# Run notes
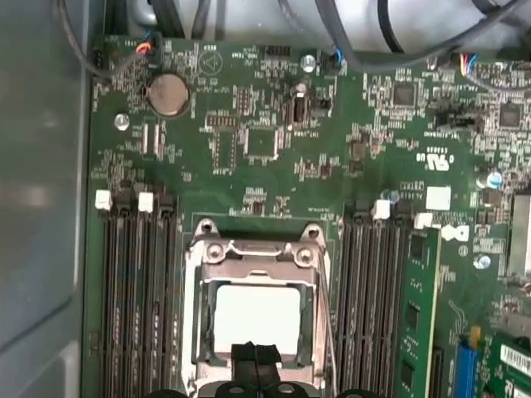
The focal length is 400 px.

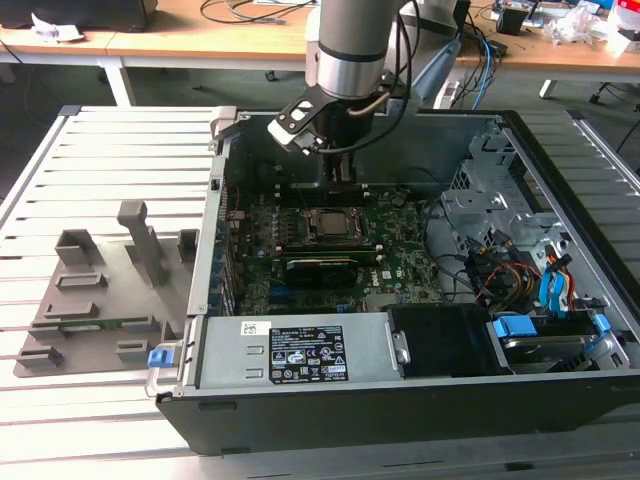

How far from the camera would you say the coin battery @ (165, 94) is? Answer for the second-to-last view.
around 8 inches
